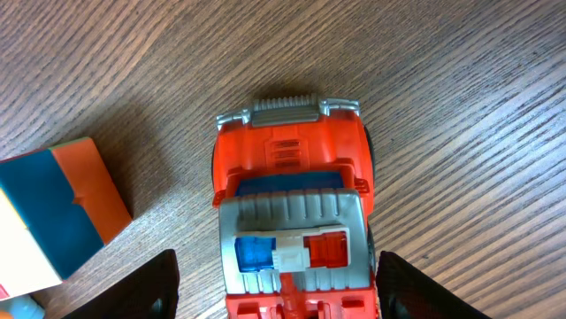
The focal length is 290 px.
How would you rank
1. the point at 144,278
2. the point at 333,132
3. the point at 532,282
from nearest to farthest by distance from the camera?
the point at 144,278 → the point at 333,132 → the point at 532,282

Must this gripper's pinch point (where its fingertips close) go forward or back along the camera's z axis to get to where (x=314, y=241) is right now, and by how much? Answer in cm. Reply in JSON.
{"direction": "back", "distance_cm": 2.1}

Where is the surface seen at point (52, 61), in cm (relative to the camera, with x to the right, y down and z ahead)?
(-10.8, -4.6, 13.4)

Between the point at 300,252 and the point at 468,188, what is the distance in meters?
0.11

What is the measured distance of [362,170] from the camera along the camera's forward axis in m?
0.09

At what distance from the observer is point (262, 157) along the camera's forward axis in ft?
0.29

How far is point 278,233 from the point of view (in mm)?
72

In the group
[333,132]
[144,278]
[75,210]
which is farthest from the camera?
[75,210]

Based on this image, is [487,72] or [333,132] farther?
[487,72]

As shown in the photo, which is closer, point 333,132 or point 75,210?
point 333,132

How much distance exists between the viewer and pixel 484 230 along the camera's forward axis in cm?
14.7

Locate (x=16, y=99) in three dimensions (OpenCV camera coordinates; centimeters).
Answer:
(-13.1, -2.9, 14.1)

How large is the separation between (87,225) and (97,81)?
0.220ft

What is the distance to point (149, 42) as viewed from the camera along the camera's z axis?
13.0 centimetres

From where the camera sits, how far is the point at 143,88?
0.14m

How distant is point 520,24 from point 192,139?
153 mm

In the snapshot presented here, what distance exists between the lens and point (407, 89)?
0.424ft

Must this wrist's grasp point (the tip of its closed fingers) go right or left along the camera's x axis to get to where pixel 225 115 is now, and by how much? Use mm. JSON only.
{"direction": "left", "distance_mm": 20}

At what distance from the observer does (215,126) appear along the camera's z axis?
138 millimetres

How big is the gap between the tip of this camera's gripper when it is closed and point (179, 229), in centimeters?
8.1

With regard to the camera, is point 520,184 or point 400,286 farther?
point 520,184

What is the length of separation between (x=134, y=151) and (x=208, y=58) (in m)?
0.06

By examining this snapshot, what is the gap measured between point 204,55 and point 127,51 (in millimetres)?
36

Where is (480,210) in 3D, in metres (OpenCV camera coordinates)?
(0.101, 0.026, 0.144)

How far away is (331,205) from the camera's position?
75mm

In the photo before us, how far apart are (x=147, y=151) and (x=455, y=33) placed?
0.15 meters

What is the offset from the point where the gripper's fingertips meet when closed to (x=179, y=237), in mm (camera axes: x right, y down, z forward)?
(-55, 8, 62)
